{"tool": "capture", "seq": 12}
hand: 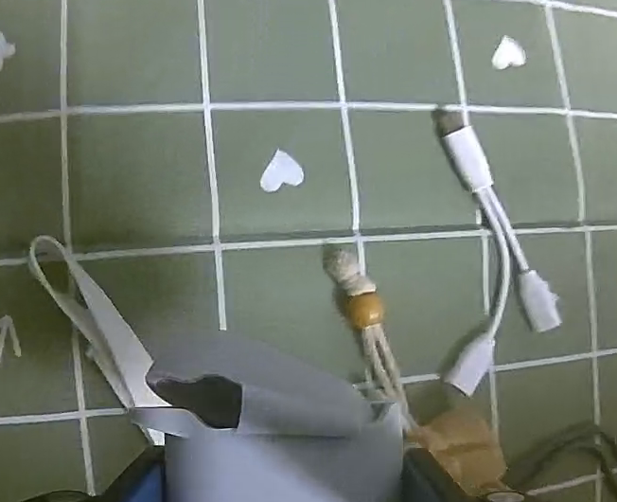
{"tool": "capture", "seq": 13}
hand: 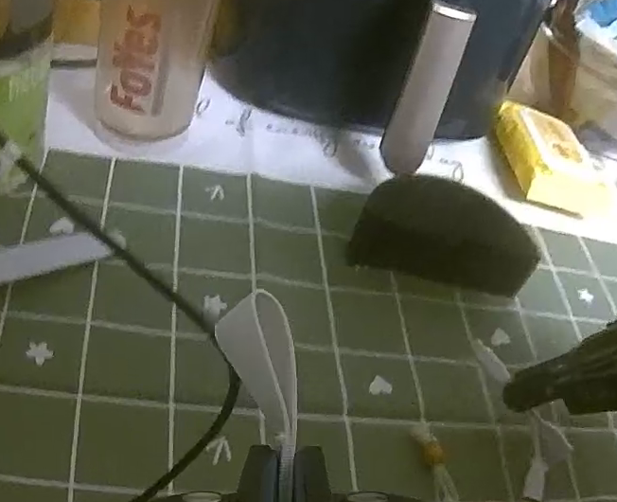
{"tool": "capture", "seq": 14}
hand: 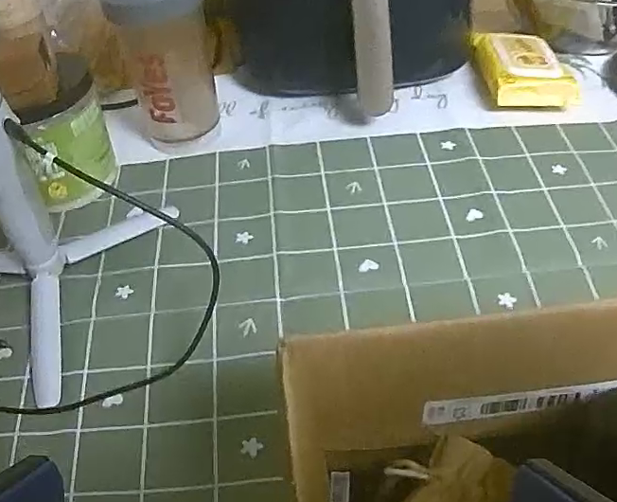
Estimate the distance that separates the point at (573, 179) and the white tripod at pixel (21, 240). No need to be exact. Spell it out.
forty-seven centimetres

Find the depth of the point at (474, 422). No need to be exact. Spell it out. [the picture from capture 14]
thirty-three centimetres

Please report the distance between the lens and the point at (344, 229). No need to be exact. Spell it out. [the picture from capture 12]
twenty-four centimetres

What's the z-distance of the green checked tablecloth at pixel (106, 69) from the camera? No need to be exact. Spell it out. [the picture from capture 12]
twenty-two centimetres

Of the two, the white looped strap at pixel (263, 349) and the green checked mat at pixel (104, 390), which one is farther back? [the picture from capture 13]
the green checked mat

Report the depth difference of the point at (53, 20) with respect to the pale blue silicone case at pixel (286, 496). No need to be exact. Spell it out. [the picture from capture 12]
nine centimetres

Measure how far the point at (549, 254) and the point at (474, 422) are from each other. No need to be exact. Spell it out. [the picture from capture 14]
twenty-five centimetres

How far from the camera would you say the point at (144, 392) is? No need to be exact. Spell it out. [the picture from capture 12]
twenty-one centimetres

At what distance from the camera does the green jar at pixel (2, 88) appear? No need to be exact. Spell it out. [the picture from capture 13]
thirty-seven centimetres

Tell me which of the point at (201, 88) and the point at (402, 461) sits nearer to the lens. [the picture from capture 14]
the point at (402, 461)

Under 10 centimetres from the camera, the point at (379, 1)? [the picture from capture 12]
no

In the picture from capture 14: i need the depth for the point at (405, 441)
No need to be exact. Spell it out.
thirty-three centimetres

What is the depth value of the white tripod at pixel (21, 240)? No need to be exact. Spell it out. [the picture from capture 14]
forty-nine centimetres

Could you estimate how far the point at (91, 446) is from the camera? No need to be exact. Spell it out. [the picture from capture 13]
thirty-two centimetres

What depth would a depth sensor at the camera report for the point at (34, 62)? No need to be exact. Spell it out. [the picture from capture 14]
fifty-one centimetres

